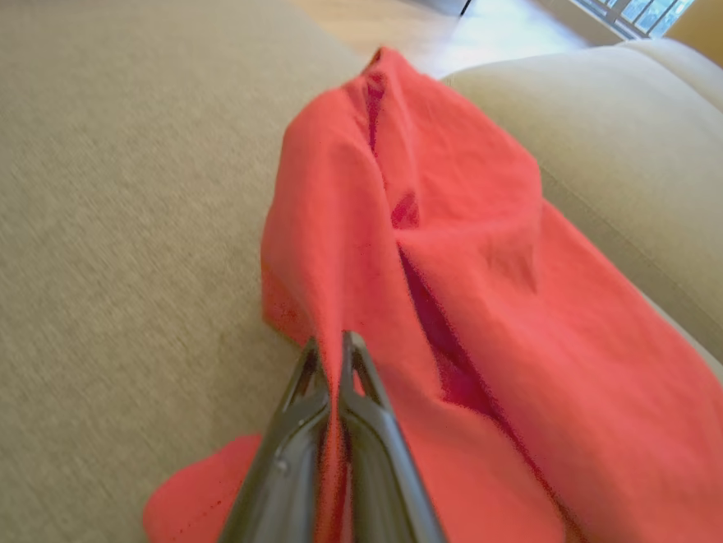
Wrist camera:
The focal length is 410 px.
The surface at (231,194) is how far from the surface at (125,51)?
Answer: ~14 centimeters
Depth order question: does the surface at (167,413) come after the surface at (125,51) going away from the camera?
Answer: No
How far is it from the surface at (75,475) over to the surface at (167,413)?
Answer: ~3 centimeters
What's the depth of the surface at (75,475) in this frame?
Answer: ~11 centimeters
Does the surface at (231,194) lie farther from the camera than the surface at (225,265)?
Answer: Yes
